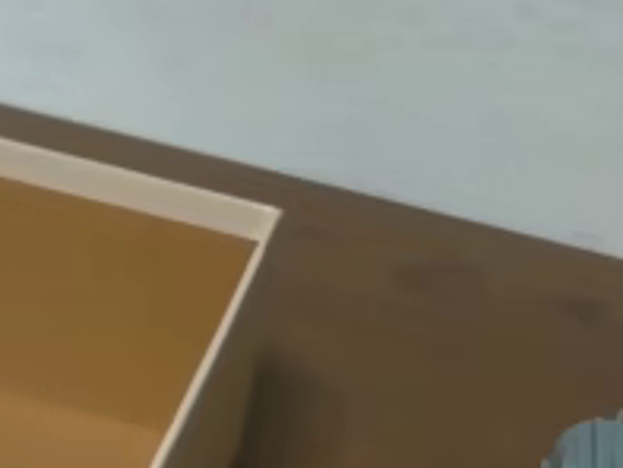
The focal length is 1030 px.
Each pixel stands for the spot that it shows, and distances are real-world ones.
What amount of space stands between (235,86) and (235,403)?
11.71 inches

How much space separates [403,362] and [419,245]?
0.12 meters

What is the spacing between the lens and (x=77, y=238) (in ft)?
1.16

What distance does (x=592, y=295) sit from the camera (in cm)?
55.9

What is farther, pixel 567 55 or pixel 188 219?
pixel 567 55

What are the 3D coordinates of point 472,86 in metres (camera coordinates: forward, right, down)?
(0.574, 0.090, -0.080)

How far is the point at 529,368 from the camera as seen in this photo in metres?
0.48

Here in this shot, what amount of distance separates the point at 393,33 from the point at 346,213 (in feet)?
0.34

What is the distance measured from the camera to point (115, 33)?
594 millimetres

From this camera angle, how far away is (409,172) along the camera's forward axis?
0.60m

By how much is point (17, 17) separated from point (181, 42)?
0.10 meters

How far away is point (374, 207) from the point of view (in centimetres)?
60.6

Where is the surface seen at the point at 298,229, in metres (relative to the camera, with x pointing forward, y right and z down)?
(0.560, -0.006, -0.002)

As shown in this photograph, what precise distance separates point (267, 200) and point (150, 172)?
0.221 feet

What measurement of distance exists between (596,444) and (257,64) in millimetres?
338

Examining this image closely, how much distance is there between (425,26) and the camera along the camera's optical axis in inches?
22.19

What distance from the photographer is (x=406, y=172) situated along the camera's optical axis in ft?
1.97

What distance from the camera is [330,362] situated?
1.478ft

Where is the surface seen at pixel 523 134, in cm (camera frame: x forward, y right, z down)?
(58.3, 12.1, -5.6)
